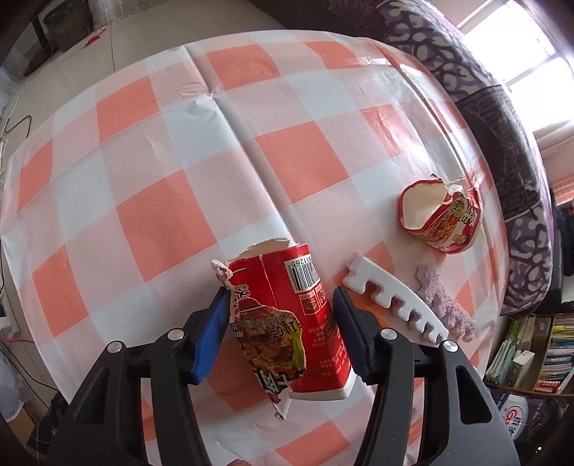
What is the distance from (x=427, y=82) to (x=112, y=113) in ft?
1.386

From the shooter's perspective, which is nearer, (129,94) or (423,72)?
(129,94)

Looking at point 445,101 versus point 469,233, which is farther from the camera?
point 445,101

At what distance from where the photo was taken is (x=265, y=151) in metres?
0.148

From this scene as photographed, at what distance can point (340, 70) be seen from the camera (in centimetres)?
18.0

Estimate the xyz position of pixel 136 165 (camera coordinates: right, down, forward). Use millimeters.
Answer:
(-102, -50, 124)

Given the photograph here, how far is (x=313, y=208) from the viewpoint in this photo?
0.498 feet

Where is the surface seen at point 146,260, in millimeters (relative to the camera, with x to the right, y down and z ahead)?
(-86, 14, 120)

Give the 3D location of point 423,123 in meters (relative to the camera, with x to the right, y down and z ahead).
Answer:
(0.168, -0.135, 0.198)

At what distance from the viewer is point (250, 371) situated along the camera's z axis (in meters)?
0.127

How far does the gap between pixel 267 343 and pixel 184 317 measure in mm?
59

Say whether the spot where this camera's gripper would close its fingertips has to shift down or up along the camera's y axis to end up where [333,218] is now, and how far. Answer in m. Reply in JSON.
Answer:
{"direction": "up", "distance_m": 0.048}

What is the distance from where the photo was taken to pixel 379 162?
0.174m

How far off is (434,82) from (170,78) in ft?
1.368

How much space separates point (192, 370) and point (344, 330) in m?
0.067

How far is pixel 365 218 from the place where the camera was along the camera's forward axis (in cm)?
16.2

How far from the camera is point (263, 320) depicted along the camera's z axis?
99mm

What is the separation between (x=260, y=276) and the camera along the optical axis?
101 millimetres

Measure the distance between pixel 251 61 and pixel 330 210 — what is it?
15.7 centimetres

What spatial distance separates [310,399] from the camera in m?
0.097

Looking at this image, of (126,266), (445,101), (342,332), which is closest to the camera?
(342,332)

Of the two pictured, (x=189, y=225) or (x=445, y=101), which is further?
(x=445, y=101)

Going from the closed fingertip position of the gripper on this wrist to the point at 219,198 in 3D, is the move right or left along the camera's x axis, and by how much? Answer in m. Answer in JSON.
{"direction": "left", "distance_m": 0.040}

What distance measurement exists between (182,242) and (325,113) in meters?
0.153

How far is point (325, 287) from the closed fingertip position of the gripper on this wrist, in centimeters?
3.4

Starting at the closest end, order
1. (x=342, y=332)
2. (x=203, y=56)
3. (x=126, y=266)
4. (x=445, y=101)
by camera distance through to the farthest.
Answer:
(x=342, y=332)
(x=126, y=266)
(x=203, y=56)
(x=445, y=101)

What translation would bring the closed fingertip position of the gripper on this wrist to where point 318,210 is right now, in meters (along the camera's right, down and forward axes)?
(0.025, -0.053, 0.022)
